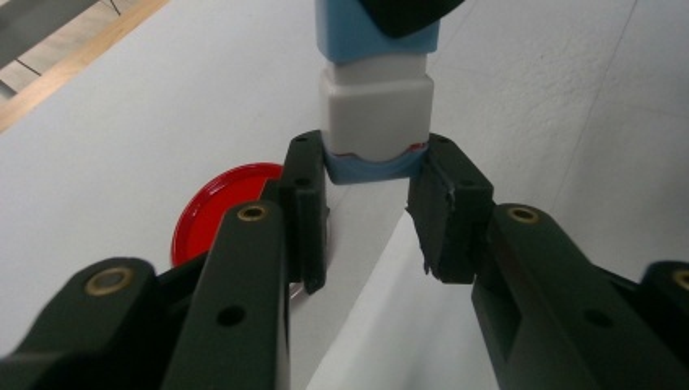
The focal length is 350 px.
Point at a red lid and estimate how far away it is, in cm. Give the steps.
Location: (236, 189)
Edges: (171, 252), (260, 163)
Size in the image = sqrt((260 - 171)**2 + (252 - 163)**2) = 126 px
Real size ~ 6.3 cm
Depth = focal length * real size / size in the image = 350 * 6.3 / 126 = 17.5 cm
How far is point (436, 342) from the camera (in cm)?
14.0
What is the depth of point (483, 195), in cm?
8.1
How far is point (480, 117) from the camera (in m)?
0.195
